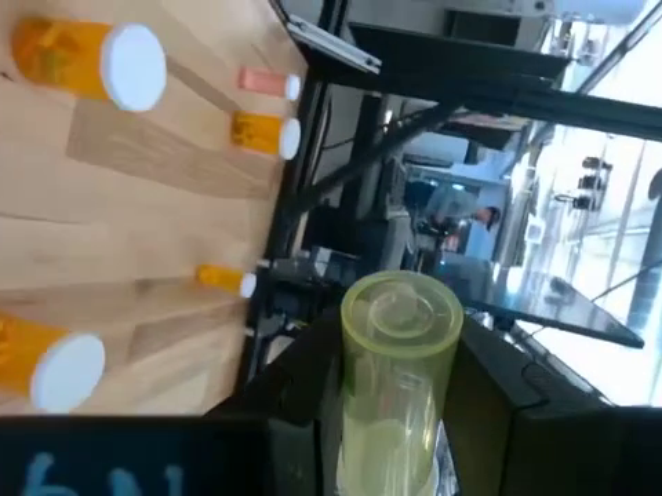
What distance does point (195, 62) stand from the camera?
40.6 centimetres

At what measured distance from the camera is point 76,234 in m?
0.318

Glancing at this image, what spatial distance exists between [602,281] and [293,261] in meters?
3.814

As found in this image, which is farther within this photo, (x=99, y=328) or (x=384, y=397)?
(x=99, y=328)

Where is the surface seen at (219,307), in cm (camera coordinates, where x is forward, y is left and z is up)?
(58.9, 14.6, -7.9)

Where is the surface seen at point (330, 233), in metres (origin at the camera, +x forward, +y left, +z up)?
(1.114, 0.001, 0.036)

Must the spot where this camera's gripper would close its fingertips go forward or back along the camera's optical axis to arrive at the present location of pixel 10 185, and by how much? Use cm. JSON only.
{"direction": "forward", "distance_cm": 15.1}

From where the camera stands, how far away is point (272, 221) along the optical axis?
2.288 ft

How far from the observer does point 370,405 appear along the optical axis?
8.6 cm

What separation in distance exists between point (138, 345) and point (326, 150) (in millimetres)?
481

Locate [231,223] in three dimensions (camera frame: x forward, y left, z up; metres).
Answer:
(0.561, 0.125, 0.030)

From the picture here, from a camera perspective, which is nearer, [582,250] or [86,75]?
[86,75]

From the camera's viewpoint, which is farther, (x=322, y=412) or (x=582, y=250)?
(x=582, y=250)

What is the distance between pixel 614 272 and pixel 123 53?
4.174 meters

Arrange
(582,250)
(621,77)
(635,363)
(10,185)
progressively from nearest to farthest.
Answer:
(10,185)
(635,363)
(621,77)
(582,250)

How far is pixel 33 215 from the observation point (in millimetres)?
280

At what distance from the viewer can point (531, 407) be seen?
2.30 inches

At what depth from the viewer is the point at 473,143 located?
55.51 inches

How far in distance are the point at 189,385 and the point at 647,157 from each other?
159.04 inches

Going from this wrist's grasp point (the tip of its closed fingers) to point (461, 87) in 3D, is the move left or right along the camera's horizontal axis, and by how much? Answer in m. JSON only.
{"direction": "right", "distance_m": 0.174}

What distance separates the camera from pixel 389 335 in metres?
0.083

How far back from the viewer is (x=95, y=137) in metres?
0.313

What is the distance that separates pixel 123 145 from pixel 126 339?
0.576ft

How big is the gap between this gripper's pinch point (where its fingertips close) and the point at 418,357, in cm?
3.0

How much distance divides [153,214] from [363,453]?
0.359 meters

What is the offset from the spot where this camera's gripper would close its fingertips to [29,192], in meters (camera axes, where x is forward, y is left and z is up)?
(0.164, 0.197, 0.053)

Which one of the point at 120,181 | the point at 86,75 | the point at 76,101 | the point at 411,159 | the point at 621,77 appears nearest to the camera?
the point at 86,75
